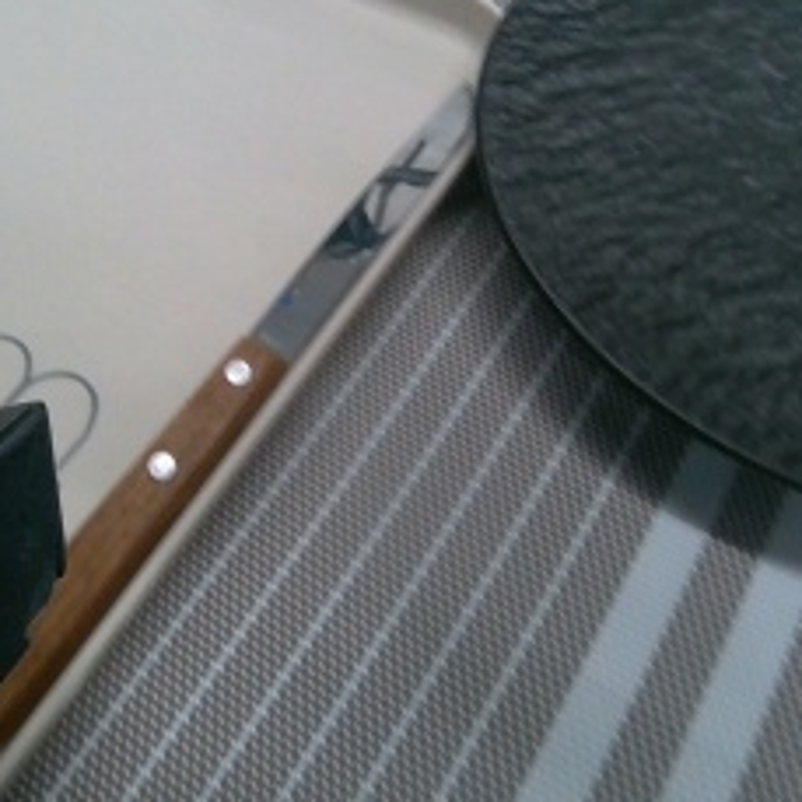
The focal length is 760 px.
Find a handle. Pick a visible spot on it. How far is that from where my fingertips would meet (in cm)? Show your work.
Where the fingertips would meet: pixel (423, 425), depth ≈ 11.2 cm
Handle: pixel (134, 516), depth ≈ 16.1 cm
Forward = object depth - fingertip depth = 16.1 - 11.2 = 4.9 cm
Right of the fingertips ≈ -5.7 cm
Down from the fingertips ≈ 2.2 cm
Total distance = sqrt(forward^2 + right^2 + down^2) = sqrt(4.9^2 + (-5.7)^2 + 2.2^2) = 7.8 cm
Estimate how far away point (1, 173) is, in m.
0.22
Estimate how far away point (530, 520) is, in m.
0.17
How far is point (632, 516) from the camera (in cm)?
16.9
